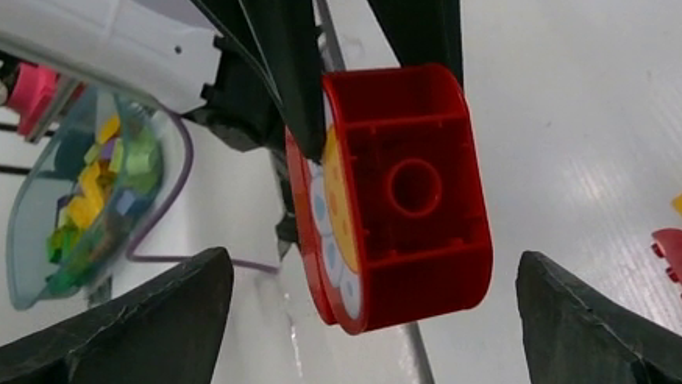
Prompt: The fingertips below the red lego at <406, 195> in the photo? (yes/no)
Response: yes

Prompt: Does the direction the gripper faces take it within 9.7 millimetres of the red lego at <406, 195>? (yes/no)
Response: no

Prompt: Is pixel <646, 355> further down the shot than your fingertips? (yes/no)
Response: yes

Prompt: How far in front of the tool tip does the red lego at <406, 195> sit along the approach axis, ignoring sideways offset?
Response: approx. 0.005 metres

